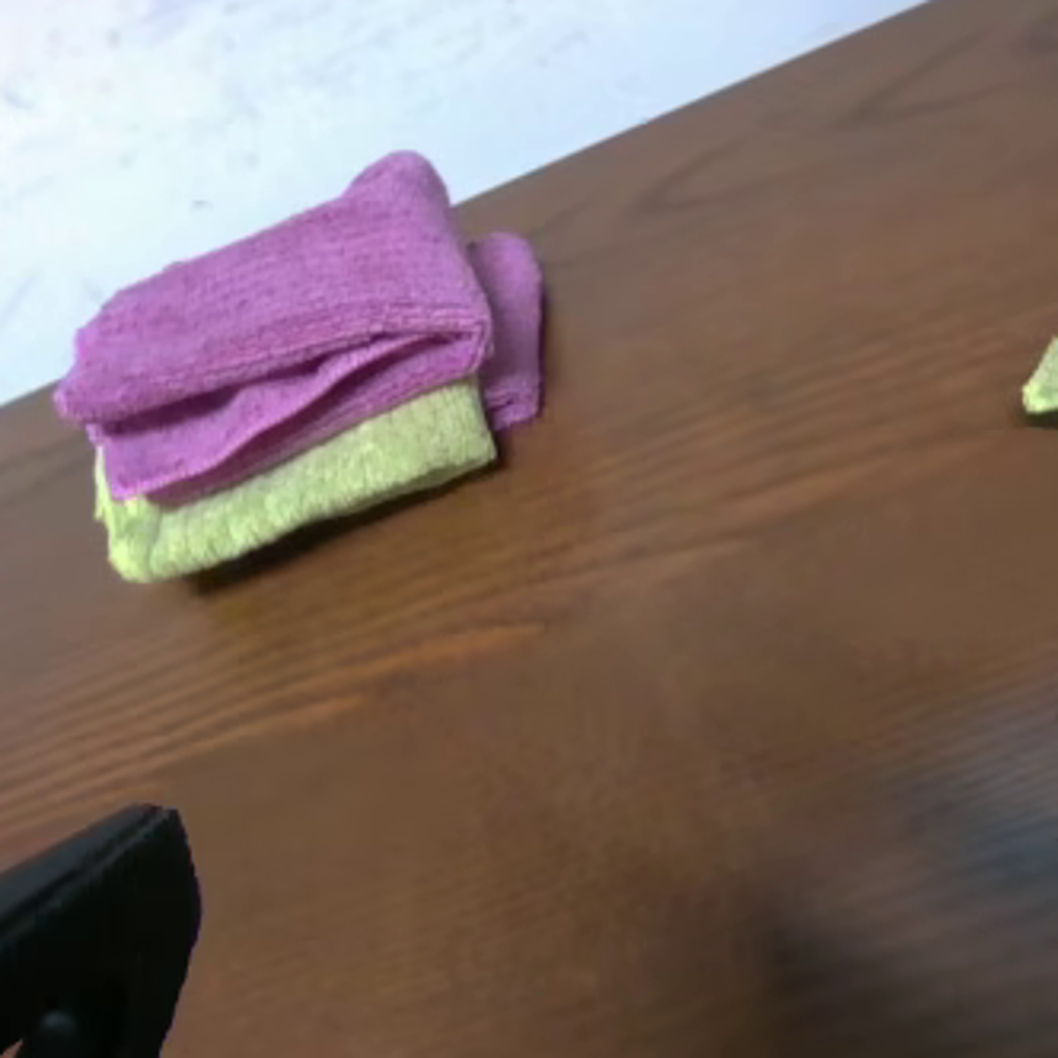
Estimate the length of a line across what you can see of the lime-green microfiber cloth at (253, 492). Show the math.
Actual size ≈ 14.1 cm
Edge pixels: (105, 524), (492, 441)
Apparent size = √((492 - 105)² + (524 - 441)²) = 396 px
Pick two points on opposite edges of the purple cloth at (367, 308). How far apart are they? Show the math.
Actual size ≈ 19.1 cm
Edge pixels: (69, 378), (538, 269)
Apparent size = √((538 - 69)² + (378 - 269)²) = 481 px
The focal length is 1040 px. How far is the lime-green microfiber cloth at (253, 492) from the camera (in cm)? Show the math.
Distance from the camera = focal length × actual size / apparent size = 1040 × 14.1 / 396 = 37.0 cm
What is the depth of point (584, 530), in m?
0.357
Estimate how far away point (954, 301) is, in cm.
37.9
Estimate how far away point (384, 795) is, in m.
0.303
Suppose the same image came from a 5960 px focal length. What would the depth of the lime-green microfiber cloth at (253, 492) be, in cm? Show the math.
Distance from the camera = focal length × actual size / apparent size = 5960 × 14.1 / 396 = 212.2 cm
